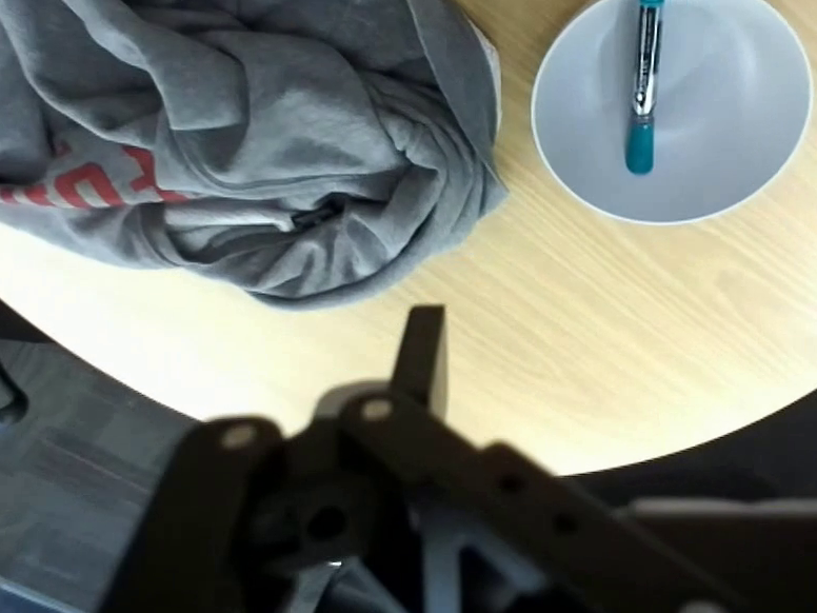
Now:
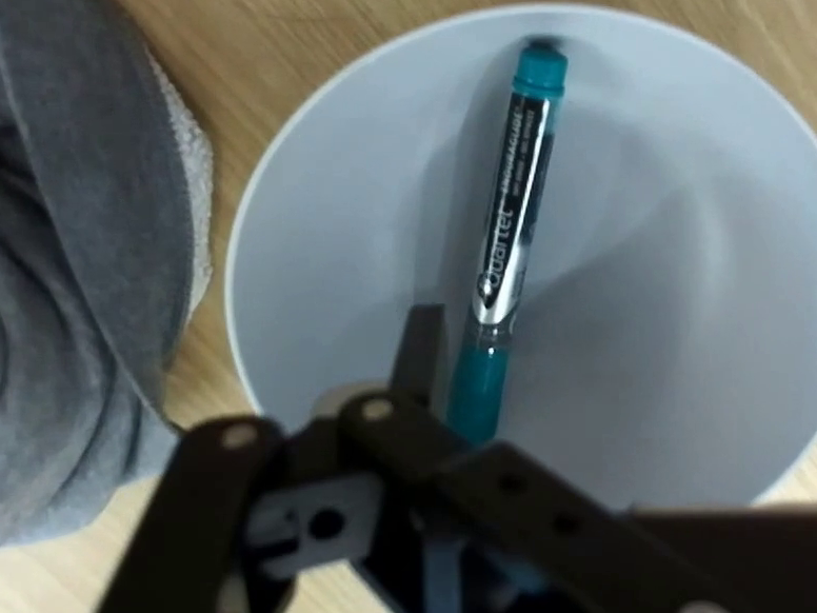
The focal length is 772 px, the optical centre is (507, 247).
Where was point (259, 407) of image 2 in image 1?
[549, 166]
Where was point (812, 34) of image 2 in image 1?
out of view
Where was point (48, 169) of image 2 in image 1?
[444, 80]
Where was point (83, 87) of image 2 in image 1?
[448, 41]
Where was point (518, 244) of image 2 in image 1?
[652, 75]
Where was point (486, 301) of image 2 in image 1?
[640, 103]
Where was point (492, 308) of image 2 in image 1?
[643, 106]
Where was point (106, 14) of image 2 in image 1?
[446, 2]
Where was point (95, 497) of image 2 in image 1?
[468, 226]
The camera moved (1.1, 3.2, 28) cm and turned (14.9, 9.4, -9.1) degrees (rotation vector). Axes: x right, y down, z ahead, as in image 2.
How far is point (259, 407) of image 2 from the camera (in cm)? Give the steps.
Match in image 1: (549, 166)
Lens distortion: small
Without the rotation = (549, 166) rotated by (-14.9, -9.4, 9.1) degrees = (418, 365)
Shift in x = 418 - 259 = 159 px
Pixels from centre = 418 - 507 = -89 px
Depth = (focal length · move right - pixels from centre · move ahead) / shift = (772 · 1.1 - (-89) · 28) / 159 = (849.2 - (-2492)) / 159 = 3341.2 / 159 = 21.0 cm
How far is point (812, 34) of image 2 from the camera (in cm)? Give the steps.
Match in image 1: out of view, so can't triangulate
Depth ≈ 24.1 cm
